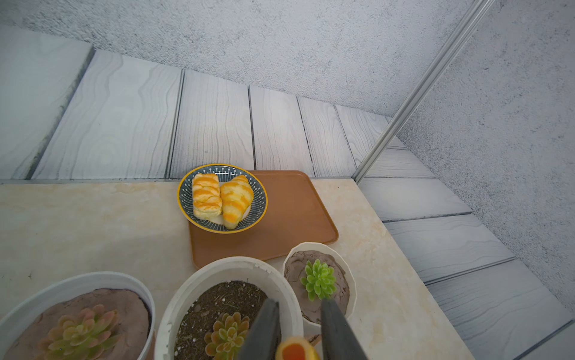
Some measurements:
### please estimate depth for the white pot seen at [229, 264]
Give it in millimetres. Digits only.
285

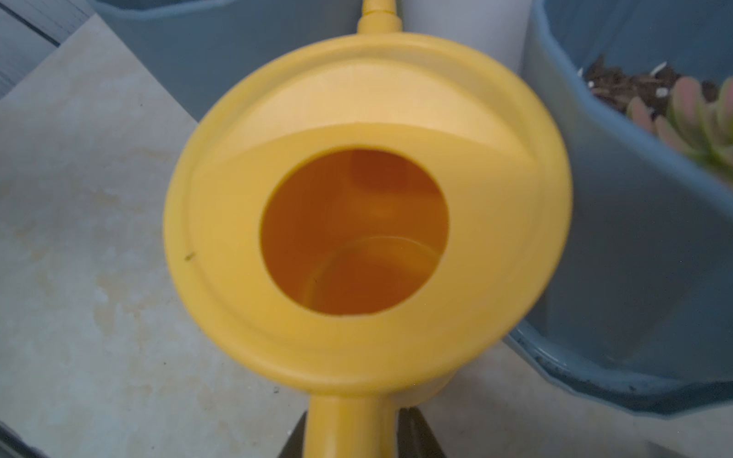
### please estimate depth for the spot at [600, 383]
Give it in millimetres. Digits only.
131

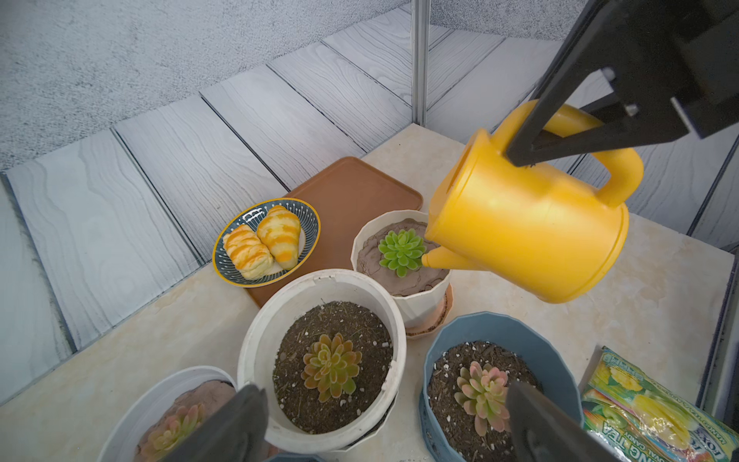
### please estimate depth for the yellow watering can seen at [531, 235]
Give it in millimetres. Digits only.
179

